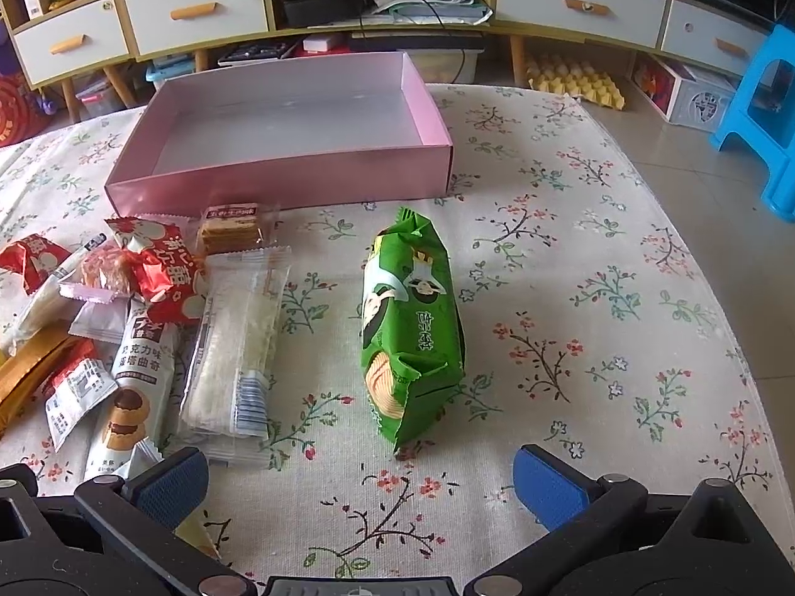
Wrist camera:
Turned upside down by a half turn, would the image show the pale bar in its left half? no
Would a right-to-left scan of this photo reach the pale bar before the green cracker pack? no
